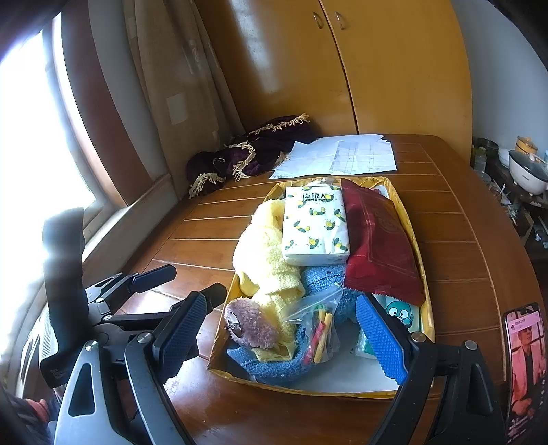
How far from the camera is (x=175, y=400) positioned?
0.159m

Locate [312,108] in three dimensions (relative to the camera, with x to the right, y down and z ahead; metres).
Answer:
(0.110, -0.415, 0.600)

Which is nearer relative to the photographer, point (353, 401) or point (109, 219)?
point (353, 401)

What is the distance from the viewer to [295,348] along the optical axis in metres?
0.159

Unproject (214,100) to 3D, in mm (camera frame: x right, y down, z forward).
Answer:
(-216, -451, 581)

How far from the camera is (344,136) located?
60.2 cm

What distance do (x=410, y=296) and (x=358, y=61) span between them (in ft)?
2.075

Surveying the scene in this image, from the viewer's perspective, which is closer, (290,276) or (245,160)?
(290,276)

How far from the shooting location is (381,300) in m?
0.165

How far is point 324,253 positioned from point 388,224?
3.43 inches

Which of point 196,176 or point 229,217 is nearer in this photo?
point 229,217

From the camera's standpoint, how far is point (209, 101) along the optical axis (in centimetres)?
54.4

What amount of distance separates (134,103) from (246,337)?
618 millimetres

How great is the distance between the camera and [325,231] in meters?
0.169

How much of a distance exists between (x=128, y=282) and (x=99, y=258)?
0.299 m

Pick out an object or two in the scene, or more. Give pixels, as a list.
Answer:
- box (416, 239)

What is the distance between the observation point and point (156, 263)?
0.370 meters

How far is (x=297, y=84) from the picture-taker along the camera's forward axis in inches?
21.78
